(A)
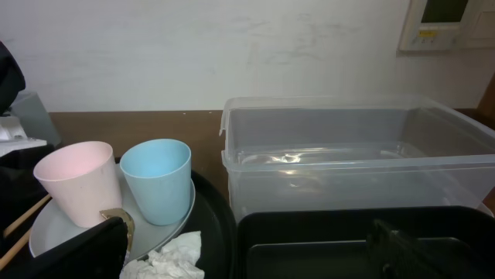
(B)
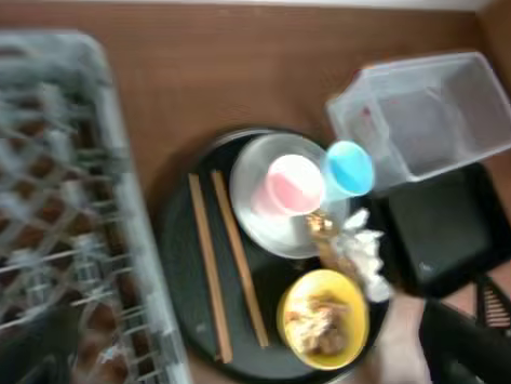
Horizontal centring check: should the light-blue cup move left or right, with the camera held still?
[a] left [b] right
[a] left
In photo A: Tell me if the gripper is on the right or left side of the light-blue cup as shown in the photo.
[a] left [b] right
[b] right
